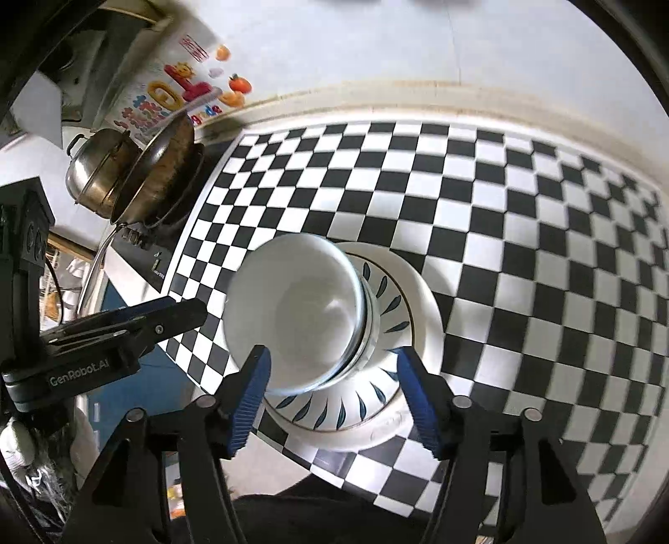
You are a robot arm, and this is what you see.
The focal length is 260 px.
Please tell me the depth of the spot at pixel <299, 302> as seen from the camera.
226 millimeters.
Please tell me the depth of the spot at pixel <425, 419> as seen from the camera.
77 millimeters.
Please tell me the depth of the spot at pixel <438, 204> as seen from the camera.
285 millimeters.
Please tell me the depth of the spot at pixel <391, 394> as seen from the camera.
199 millimeters.
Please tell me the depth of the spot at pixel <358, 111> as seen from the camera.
392 millimeters.
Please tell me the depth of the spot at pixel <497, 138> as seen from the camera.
272 millimeters.
